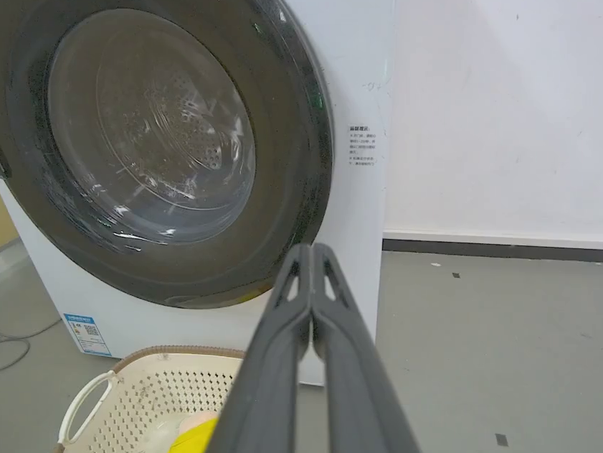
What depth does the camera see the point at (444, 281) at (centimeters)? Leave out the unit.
93.1
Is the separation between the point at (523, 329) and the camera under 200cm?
yes
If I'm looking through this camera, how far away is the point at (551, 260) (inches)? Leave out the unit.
38.4
